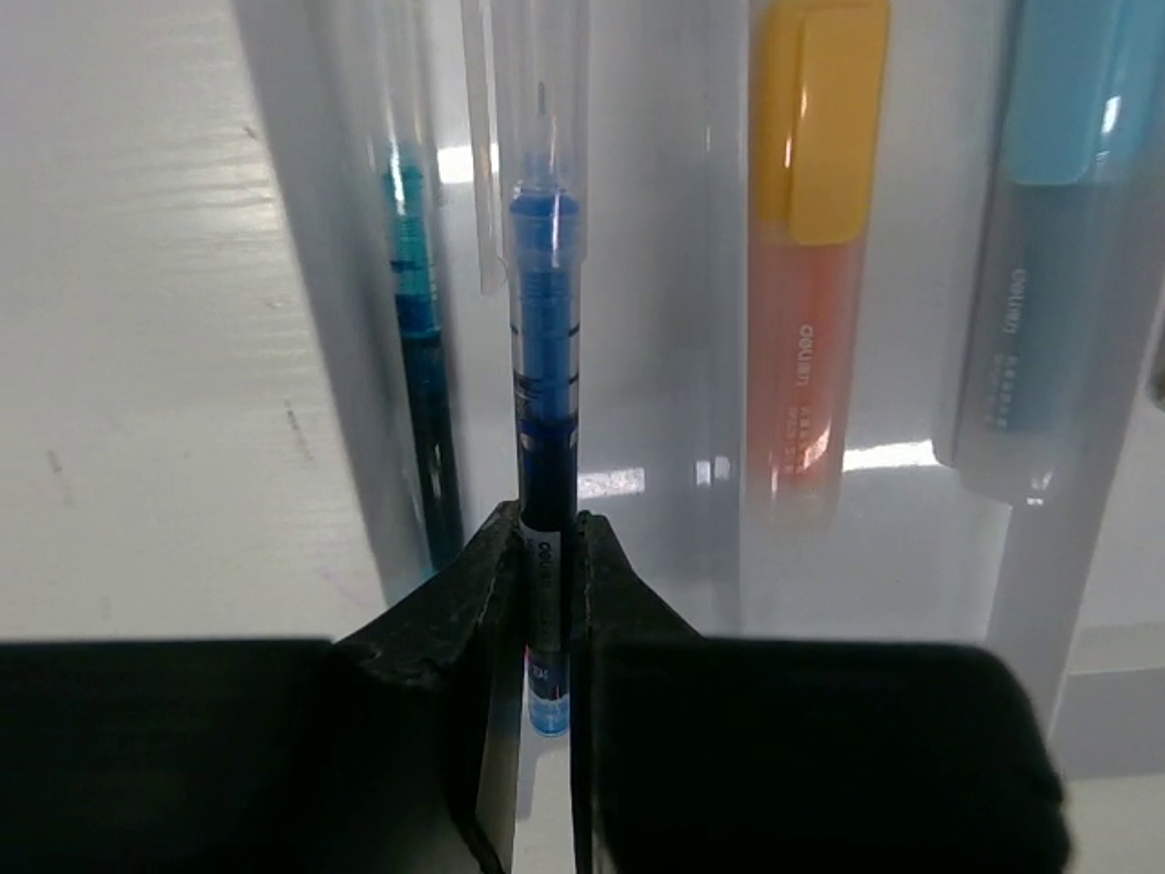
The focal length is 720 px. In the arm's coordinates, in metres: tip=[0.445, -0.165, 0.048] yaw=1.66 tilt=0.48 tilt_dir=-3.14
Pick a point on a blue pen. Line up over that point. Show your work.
Blue pen: pixel (1085, 73)
Going straight down, the gripper lands at: (553, 523)
Error right in the picture: about 0.101 m
Error up in the picture: about 0.086 m
Picture right, in the arm's axes = (cos(yaw), sin(yaw)) = (cos(1.66), sin(1.66)) = (-0.089, 0.996)
Picture up, in the arm's axes = (-sin(yaw), cos(yaw)) = (-0.996, -0.089)
Move = error right * picture right + error up * picture up = 0.101 * (-0.089, 0.996) + 0.086 * (-0.996, -0.089) = (-0.095, 0.093) m
Goal = tip + move = (0.445, -0.165) + (-0.095, 0.093) = (0.350, -0.072) m
Distance to move = sqrt((-0.095)^2 + 0.093^2) = 0.133 m
Lined up before moving (within 0.02 m)? 0.133 >= 0.02, so no
